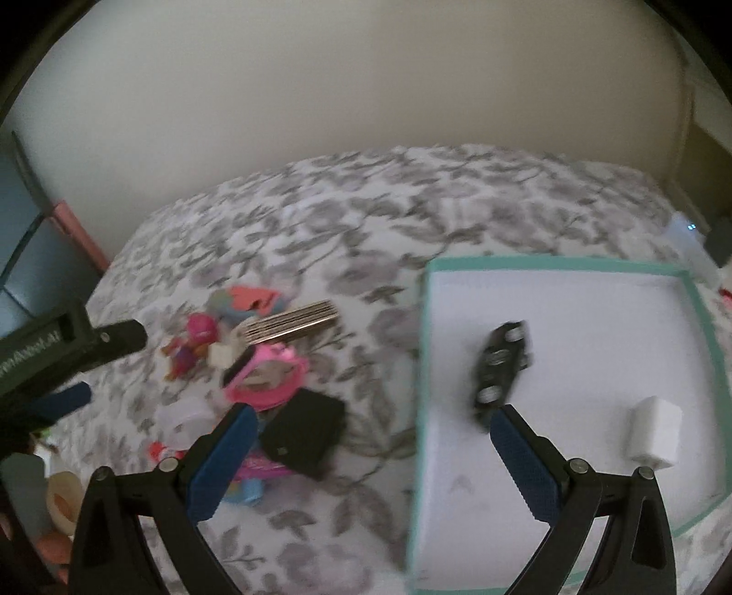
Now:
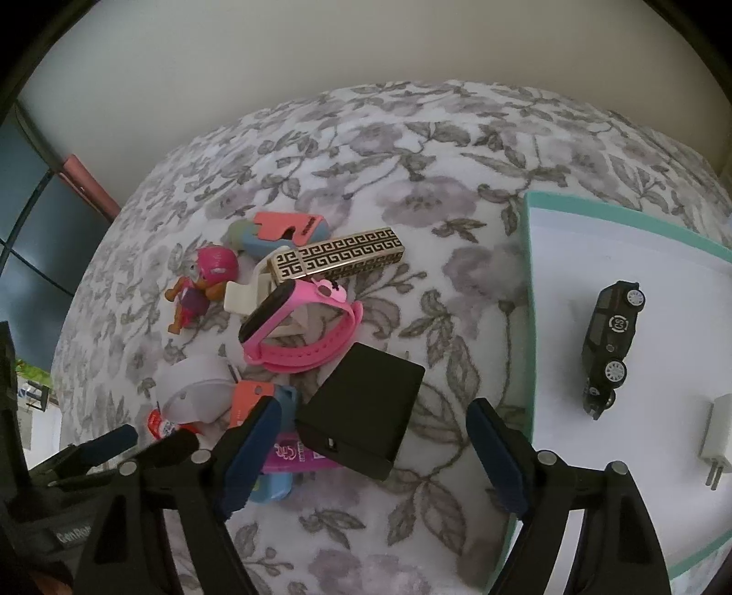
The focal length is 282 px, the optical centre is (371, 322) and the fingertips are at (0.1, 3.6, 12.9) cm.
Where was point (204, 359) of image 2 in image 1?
[193, 400]
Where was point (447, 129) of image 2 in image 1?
[383, 204]
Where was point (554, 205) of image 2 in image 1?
[456, 267]
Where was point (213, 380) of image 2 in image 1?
[203, 416]
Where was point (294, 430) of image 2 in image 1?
[260, 448]
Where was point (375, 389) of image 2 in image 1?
[310, 416]
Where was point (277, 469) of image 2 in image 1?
[248, 477]
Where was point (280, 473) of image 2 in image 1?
[252, 480]
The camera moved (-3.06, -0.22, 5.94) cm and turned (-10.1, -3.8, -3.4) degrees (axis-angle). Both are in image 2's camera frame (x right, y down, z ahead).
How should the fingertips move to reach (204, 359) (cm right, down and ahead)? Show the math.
In image 1: (193, 400)
Lens distortion: too large to triangulate
Depth by eye ≈ 14.8 cm
Right of the camera ≈ -10.1 cm
Down from the camera ≈ 2.2 cm
Offset = (right, down, depth) - fingertips = (-10.1, 2.2, 14.8) - (0.1, 3.6, 12.9) = (-10.2, -1.4, 1.9) cm
Is that point where the fingertips would close? no
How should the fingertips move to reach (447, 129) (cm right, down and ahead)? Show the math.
In image 1: (383, 204)
Lens distortion: too large to triangulate
Depth by eye ≈ 22.3 cm
Right of the camera ≈ 7.5 cm
Down from the camera ≈ -19.0 cm
Offset = (right, down, depth) - fingertips = (7.5, -19.0, 22.3) - (0.1, 3.6, 12.9) = (7.4, -22.6, 9.4) cm
Is that point where the fingertips would close? no
